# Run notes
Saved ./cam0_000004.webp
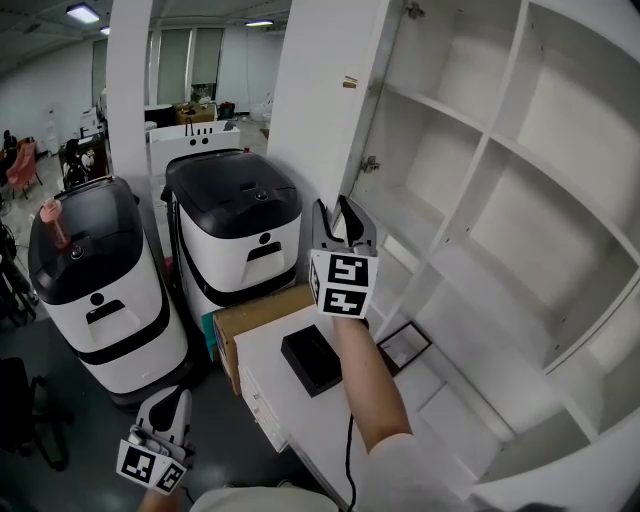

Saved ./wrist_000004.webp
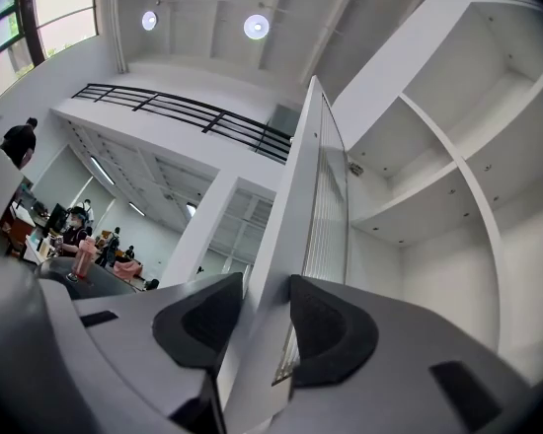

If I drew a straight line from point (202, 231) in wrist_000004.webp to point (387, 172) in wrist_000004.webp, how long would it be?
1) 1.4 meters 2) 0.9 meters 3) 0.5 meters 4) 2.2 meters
1)
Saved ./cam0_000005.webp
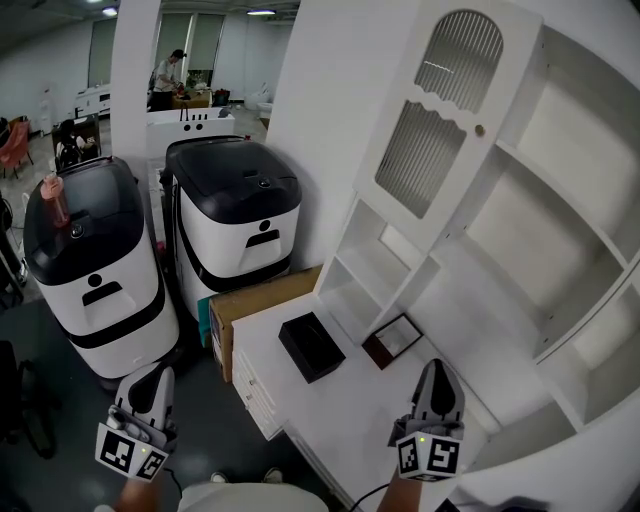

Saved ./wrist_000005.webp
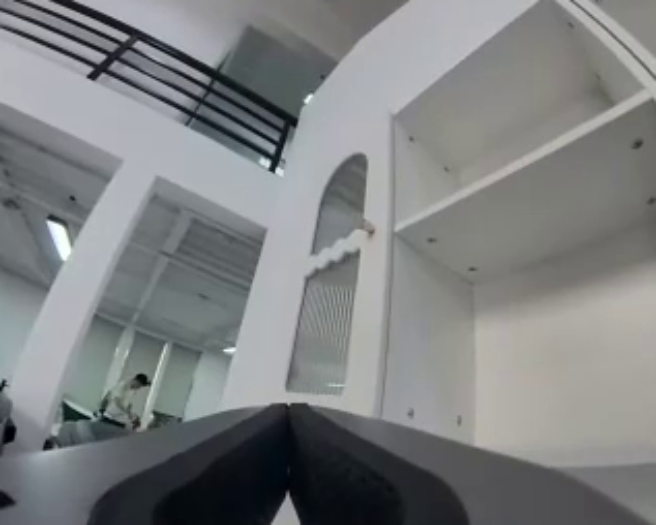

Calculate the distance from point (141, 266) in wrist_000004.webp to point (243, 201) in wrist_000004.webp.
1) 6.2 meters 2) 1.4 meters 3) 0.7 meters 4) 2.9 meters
1)
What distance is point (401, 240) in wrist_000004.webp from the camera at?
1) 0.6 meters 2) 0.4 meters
2)
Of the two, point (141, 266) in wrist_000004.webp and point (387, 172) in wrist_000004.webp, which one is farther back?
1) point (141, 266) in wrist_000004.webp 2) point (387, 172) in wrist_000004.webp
1)
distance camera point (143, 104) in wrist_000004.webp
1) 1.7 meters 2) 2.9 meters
1)
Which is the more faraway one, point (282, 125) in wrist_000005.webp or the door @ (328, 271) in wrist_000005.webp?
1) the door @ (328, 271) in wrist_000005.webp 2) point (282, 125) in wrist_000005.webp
2)
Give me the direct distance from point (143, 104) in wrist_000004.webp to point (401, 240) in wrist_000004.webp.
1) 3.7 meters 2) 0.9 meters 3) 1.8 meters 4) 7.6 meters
1)
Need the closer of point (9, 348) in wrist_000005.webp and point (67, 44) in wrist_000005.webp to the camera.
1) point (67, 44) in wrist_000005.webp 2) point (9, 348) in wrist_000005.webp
1)
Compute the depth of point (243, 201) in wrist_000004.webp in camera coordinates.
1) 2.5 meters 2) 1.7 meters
1)
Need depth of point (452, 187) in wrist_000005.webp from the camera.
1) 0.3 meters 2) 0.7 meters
2)
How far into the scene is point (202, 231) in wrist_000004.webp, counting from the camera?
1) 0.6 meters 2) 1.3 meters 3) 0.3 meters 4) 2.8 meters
2)
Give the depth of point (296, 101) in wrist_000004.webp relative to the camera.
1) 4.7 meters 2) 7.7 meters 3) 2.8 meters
3)
